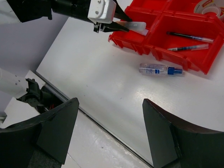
> Judging by depth only, is the tabletop located at column 105, row 77 nearer to the viewer than the spot at pixel column 139, row 138?
No.
> Judging by depth only, is the spot at pixel column 167, row 140 nearer to the viewer than the spot at pixel column 70, row 137?
Yes.
> Judging by depth only, is the spot at pixel column 64, row 152 nearer to the viewer than the spot at pixel column 139, row 22?
Yes.
> Judging by depth only, is the spot at pixel column 106, row 20 nearer to the viewer than the spot at pixel column 97, row 100?
Yes.
